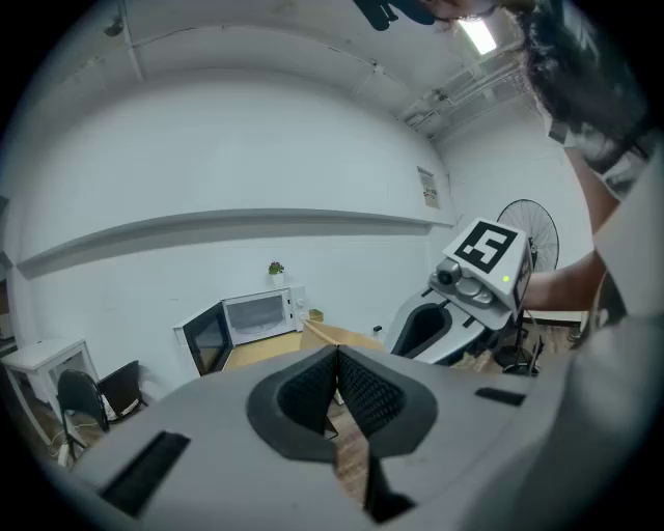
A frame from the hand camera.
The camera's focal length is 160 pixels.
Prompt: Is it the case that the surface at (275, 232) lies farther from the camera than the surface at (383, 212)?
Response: no

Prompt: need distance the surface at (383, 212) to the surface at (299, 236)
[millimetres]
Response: 803 mm

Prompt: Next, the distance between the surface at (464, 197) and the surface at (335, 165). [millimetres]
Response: 2204 mm

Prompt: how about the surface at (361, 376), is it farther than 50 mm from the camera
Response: yes

